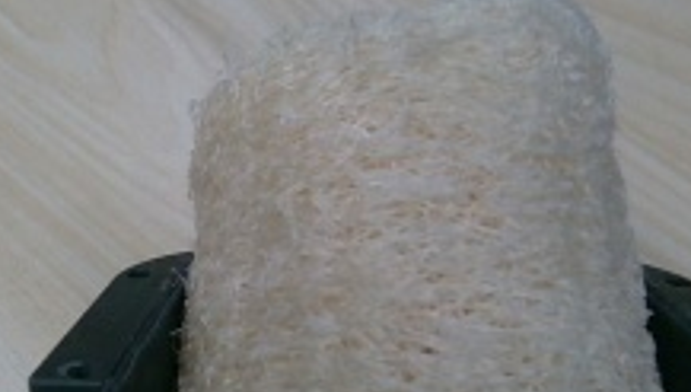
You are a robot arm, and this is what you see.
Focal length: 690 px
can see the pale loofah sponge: 1.
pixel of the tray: Not in view.
